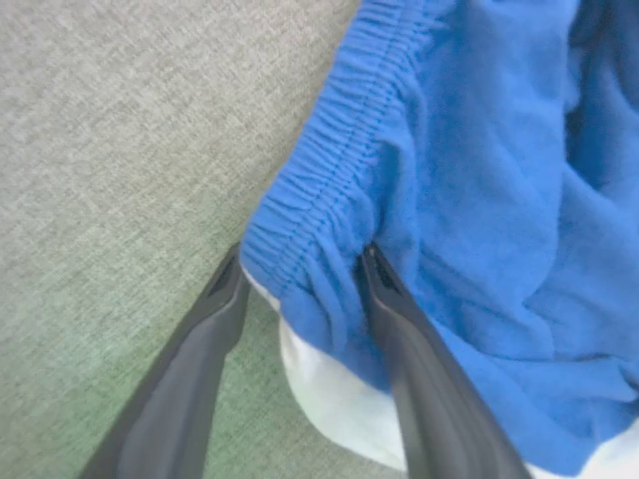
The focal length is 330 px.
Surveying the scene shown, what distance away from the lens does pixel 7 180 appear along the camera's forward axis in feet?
0.245

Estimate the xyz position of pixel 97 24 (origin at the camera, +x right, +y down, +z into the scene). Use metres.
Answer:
(-0.058, -0.057, 0.078)

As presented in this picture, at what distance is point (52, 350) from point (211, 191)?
0.060 m

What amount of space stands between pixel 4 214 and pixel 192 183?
0.048m

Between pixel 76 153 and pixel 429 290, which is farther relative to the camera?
pixel 429 290

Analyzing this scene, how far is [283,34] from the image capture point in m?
0.089

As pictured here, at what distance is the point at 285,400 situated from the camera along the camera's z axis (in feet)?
0.326

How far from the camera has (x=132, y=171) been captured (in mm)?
83

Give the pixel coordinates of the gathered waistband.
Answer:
(327, 167)

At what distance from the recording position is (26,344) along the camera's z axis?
78 millimetres

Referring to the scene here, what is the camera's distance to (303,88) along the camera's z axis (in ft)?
0.303

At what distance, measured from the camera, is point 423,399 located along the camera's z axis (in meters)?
0.066

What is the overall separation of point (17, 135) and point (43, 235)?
1.04 inches

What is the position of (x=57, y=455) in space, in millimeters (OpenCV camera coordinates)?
(-71, 59, 81)

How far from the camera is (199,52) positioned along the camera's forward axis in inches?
3.32
